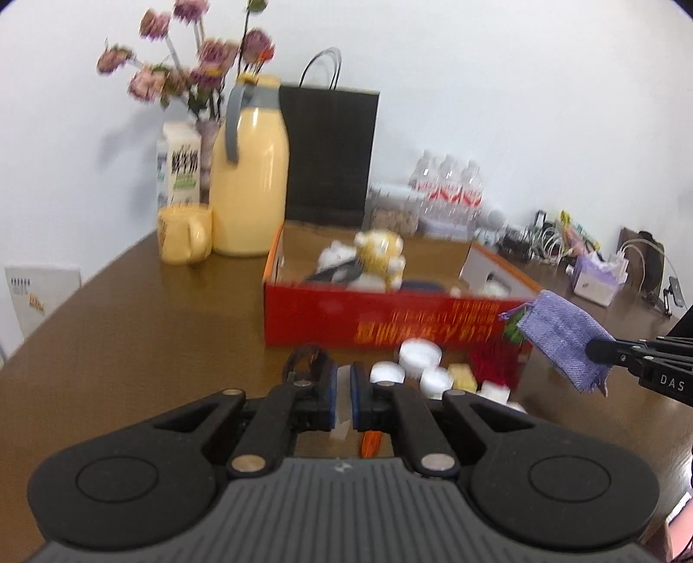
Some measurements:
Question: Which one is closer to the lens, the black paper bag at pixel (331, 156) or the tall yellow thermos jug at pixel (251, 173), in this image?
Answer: The tall yellow thermos jug.

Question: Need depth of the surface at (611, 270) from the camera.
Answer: 56.5 cm.

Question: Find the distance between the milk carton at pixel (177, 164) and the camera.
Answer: 52.1 cm.

